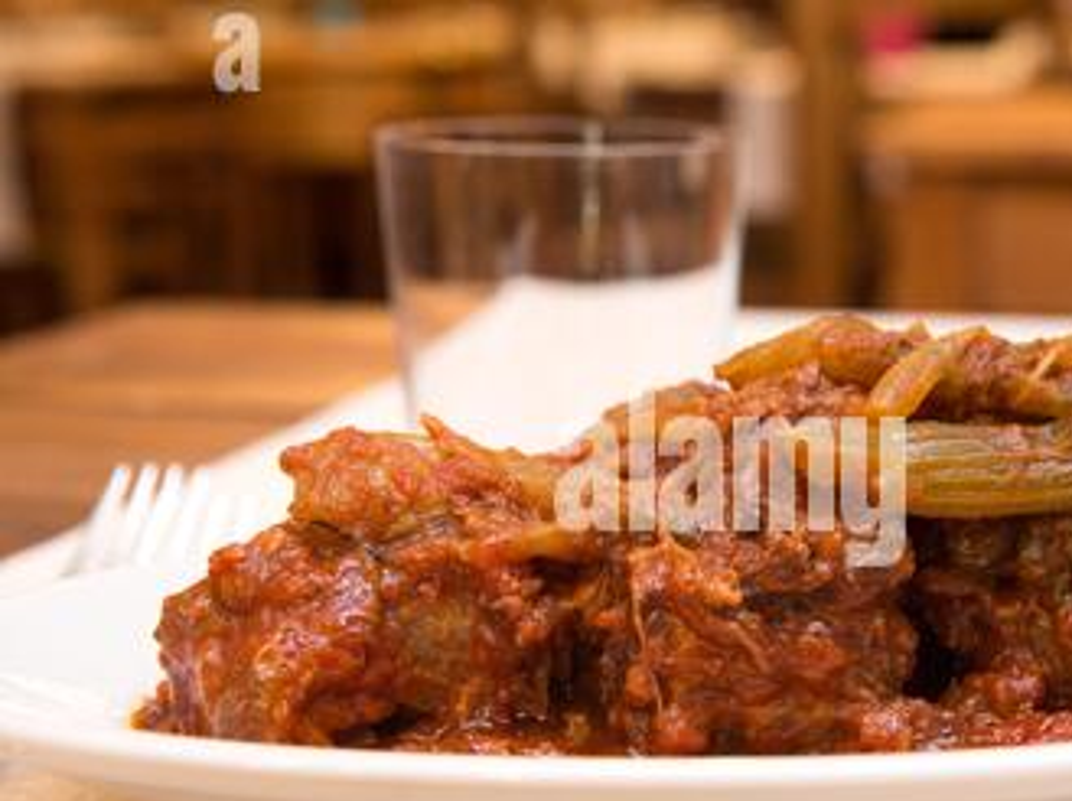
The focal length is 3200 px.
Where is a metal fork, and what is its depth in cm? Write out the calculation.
Position in the image: (161, 519)
Edge pixels: (83, 535), (255, 499)
Size in pixels = √((255 − 83)² + (535 − 499)²) = 176 px
Actual size ≈ 3.7 cm
Distance = focal length × actual size ÷ size in pixels = 3200 × 3.7 ÷ 176 = 67.3 cm
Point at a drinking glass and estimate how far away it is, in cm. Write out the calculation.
Position in the image: (555, 265)
Edge pixels: (392, 301), (738, 226)
Size in pixels = √((738 − 392)² + (301 − 226)²) = 354 px
Actual size ≈ 8.6 cm
Distance = focal length × actual size ÷ size in pixels = 3200 × 8.6 ÷ 354 = 77.7 cm
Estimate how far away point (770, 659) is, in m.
0.51
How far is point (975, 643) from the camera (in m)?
0.53
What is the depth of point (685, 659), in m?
0.51
